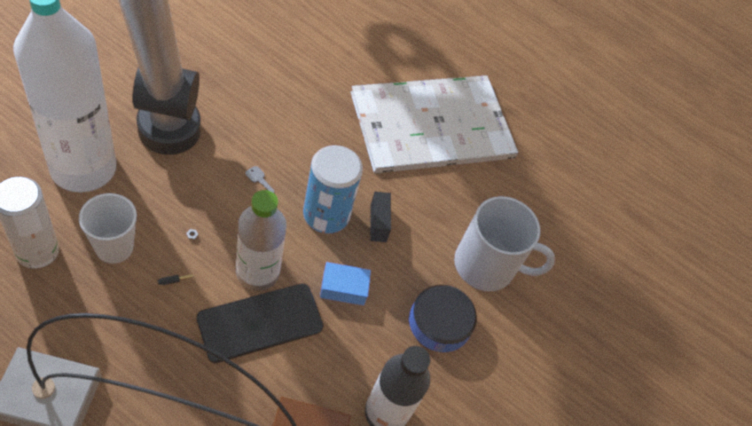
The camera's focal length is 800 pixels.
The estimated depth of the block at (380,216) from the camera is 1.100 metres.
The direct distance between the bottle at (399,388) and the mug at (505,234) works out to 0.344 metres.
As far as I can tell, pixel (283,64) is 1.264 metres from the camera.
Relative to the camera, the plug at (172,279) sits at a depth of 1.027 metres.
In camera coordinates, the mug at (505,234) has a depth of 1.130 metres.
The block at (380,216) and pixel (306,411) are 0.301 metres apart.
The bottle at (399,388) appears at a camera distance of 0.868 metres.
Relative to the camera, pixel (151,208) sits at a depth of 1.088 metres.
